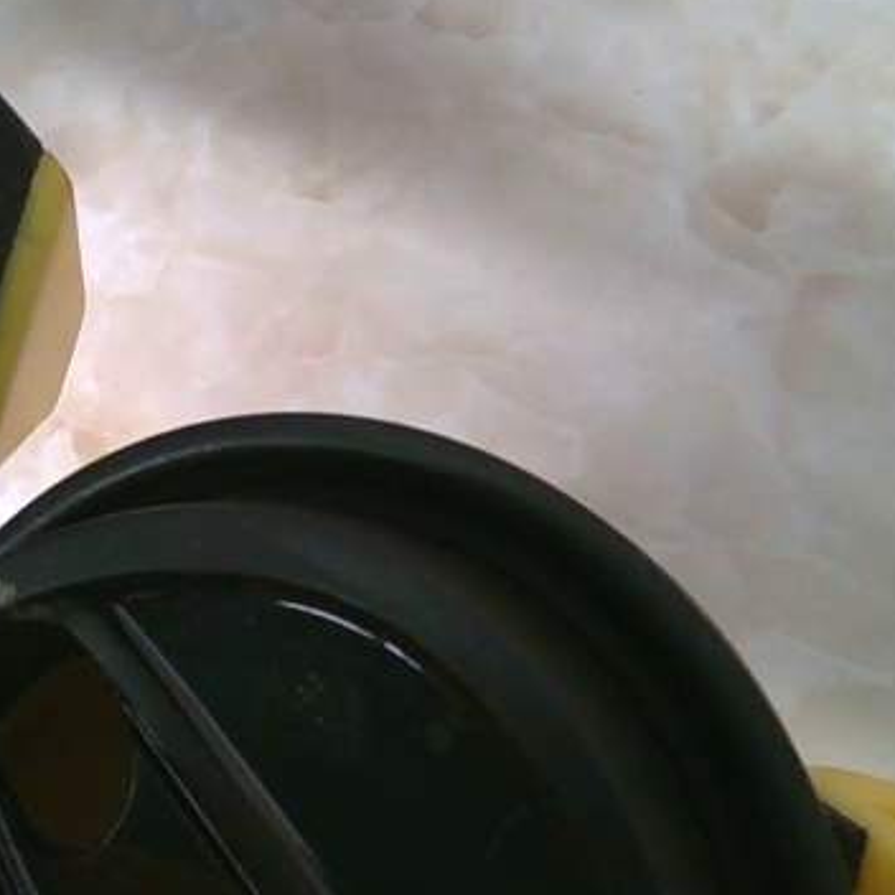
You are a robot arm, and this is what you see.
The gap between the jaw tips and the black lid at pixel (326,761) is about 2.6 cm.
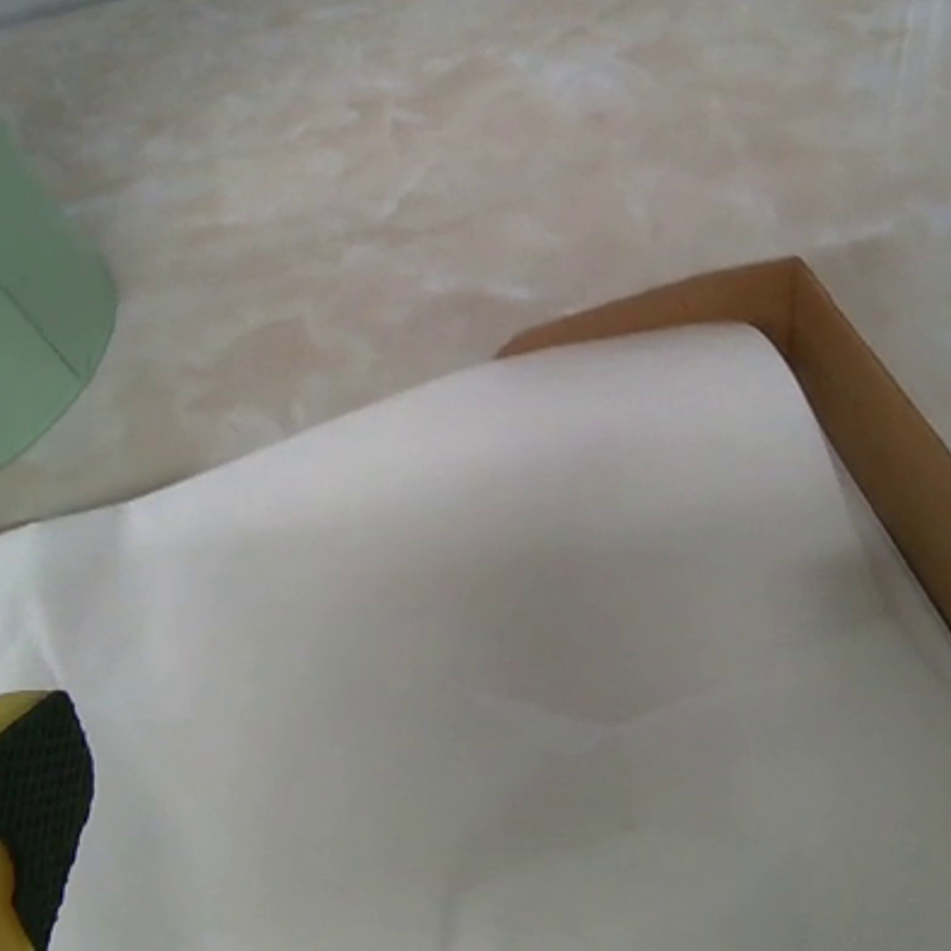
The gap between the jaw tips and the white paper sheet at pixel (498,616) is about 7.9 cm.
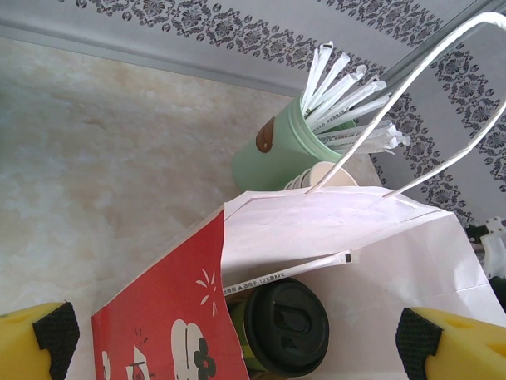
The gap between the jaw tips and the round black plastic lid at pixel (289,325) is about 21.3 cm.
